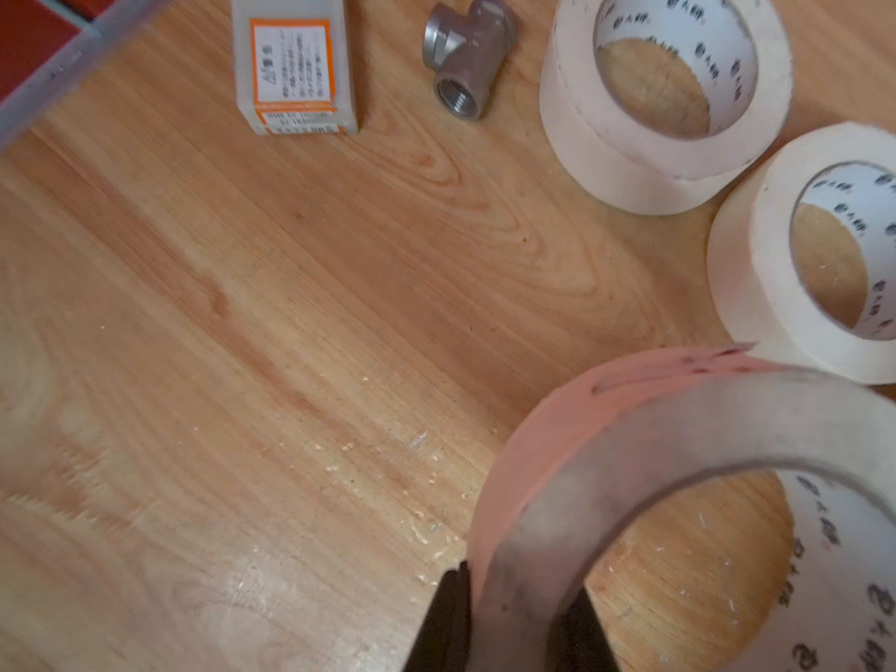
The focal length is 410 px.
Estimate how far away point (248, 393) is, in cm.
18.3
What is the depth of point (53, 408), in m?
0.173
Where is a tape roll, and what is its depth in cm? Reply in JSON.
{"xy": [650, 173], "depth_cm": 18.4}
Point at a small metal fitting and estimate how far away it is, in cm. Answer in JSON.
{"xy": [466, 42], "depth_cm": 19.1}
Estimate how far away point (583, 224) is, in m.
0.213
